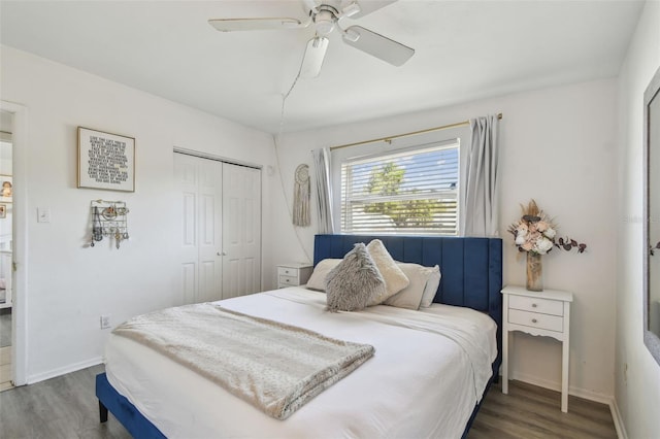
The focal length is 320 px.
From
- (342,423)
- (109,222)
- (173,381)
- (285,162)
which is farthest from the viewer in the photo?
(285,162)

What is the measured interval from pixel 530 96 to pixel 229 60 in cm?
255

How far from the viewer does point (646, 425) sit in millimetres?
1535

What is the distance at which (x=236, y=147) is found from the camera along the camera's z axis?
4039 mm

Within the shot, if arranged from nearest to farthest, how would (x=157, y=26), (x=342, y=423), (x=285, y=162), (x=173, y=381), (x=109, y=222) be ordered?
(x=342, y=423) → (x=173, y=381) → (x=157, y=26) → (x=109, y=222) → (x=285, y=162)

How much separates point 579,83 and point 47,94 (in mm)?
4310

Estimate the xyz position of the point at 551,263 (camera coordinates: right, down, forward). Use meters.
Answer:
(1.85, 0.37, 2.67)

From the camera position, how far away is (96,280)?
285 centimetres

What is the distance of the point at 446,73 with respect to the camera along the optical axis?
8.40ft

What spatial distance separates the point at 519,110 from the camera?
2836 millimetres

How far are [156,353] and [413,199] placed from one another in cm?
268

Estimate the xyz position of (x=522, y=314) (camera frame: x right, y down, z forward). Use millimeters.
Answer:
(1490, 739, 2469)

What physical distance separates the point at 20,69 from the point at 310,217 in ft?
9.72

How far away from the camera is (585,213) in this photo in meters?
2.55

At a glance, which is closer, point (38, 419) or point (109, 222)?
point (38, 419)

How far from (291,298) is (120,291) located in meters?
1.64

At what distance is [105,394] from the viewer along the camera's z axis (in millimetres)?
1878

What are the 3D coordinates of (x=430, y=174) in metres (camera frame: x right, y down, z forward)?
(1.05, -0.47, 3.31)

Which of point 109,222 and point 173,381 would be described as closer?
point 173,381

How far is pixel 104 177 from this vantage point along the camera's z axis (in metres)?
2.88

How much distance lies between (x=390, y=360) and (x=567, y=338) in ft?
5.35

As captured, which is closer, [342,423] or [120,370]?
[342,423]

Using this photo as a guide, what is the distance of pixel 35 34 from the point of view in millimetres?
2201
